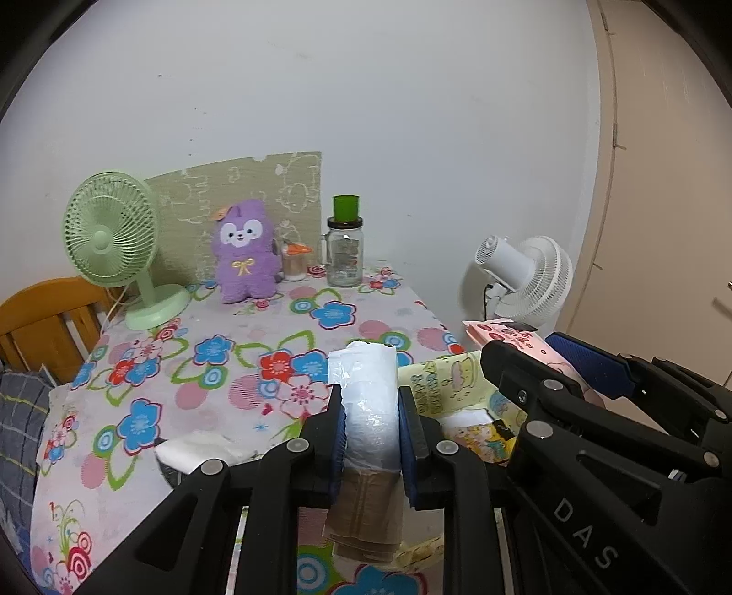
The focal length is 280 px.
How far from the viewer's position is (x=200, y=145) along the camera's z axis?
44.7 cm

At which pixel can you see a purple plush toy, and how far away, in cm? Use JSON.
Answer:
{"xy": [246, 253], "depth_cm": 50.8}

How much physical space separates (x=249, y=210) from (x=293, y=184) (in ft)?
0.39

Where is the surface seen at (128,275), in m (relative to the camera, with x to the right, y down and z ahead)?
(-0.433, -0.080, 0.366)

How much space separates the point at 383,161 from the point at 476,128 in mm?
295

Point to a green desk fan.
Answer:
(114, 242)

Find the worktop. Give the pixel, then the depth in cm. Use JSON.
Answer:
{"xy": [220, 411], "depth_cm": 30.7}

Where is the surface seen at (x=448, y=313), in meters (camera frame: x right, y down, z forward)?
(0.265, -0.021, 0.917)

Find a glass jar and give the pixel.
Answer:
[345, 256]

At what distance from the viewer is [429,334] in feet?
1.51

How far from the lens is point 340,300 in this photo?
0.54 meters

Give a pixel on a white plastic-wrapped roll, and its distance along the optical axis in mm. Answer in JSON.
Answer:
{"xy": [371, 392], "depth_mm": 107}

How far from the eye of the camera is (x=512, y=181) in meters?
0.71

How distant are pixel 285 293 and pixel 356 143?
379mm

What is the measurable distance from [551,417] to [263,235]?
0.57 metres

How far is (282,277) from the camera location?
614mm

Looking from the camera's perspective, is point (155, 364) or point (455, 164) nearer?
point (155, 364)

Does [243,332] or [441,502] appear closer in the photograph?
[441,502]

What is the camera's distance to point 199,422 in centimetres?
28.9

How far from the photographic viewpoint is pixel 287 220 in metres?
0.61

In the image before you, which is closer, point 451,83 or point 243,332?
point 243,332

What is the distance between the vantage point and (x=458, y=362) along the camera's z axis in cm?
26.2
